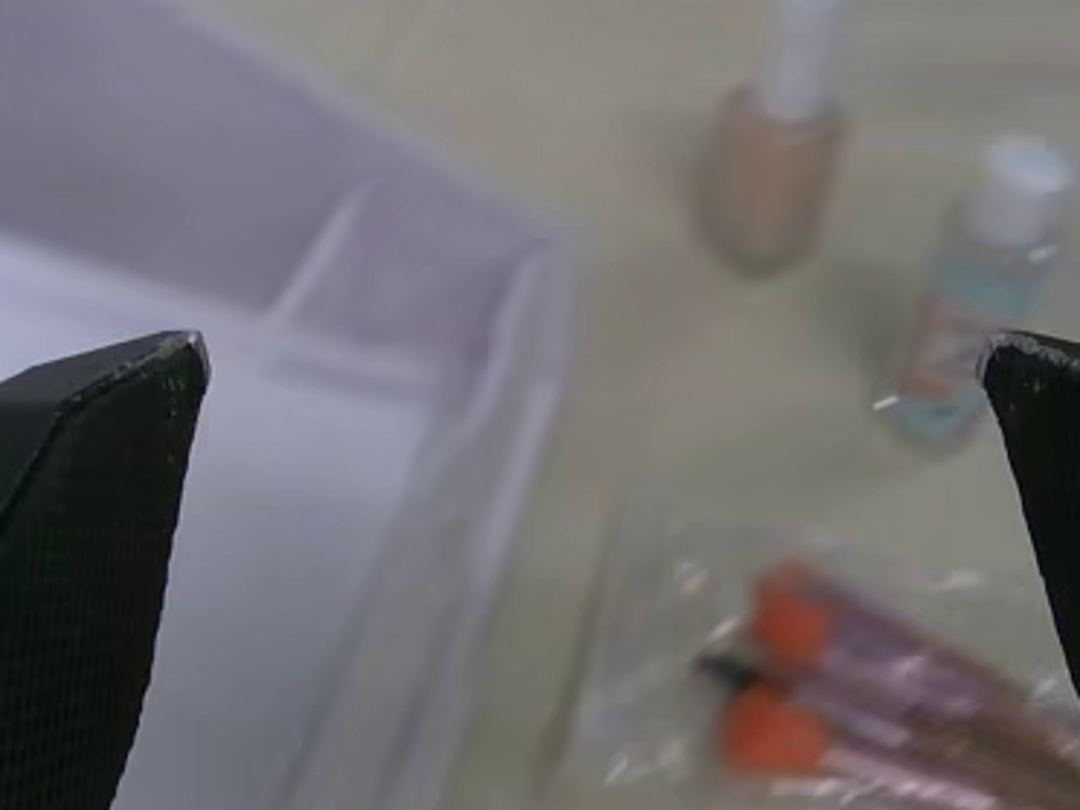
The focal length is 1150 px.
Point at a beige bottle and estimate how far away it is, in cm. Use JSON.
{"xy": [767, 175], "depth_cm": 38.9}
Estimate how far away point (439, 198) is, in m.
0.316
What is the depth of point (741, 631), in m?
0.305
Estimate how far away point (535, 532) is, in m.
0.329
